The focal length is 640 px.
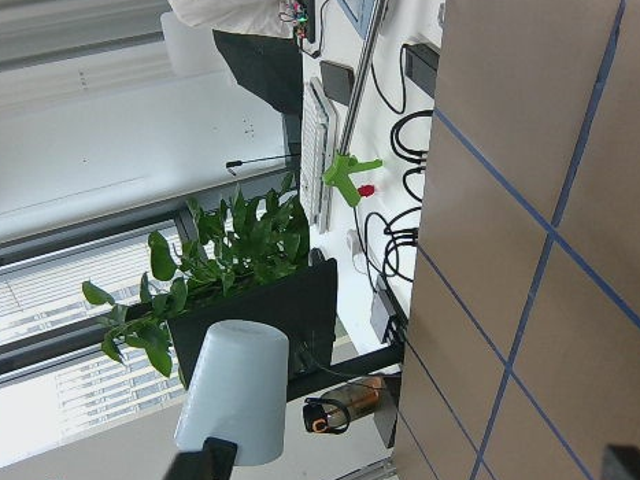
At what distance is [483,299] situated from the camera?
2.646ft

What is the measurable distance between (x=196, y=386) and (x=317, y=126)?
0.996m

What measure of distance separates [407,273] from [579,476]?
48.7 centimetres

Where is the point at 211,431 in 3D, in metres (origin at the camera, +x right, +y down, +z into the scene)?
(-0.074, 0.132, 0.447)

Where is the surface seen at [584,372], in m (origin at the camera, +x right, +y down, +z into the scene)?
(0.272, 0.137, 0.645)

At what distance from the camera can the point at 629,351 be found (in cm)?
56.8

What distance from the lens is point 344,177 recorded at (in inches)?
45.31

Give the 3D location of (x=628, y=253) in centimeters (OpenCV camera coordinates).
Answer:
(26.4, 1.1, 53.3)

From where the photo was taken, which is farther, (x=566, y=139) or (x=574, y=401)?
(x=574, y=401)

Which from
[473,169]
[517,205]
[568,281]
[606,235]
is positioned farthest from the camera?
[473,169]

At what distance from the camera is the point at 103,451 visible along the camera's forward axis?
265.9 cm

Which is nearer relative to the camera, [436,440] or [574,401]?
[574,401]

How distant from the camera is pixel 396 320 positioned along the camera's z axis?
1.294 meters

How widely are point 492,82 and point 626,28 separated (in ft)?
0.625

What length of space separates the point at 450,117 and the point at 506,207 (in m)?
0.133

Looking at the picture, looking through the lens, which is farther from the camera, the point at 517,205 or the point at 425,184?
the point at 425,184

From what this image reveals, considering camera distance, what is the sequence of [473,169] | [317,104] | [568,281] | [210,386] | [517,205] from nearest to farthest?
[210,386] → [568,281] → [517,205] → [473,169] → [317,104]

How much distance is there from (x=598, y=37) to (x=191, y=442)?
435mm

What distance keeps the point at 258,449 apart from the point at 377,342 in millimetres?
1069

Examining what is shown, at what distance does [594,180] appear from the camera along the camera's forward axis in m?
0.545

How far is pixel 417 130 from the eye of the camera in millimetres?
974

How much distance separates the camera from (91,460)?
264.1 centimetres

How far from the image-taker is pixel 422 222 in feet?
2.983
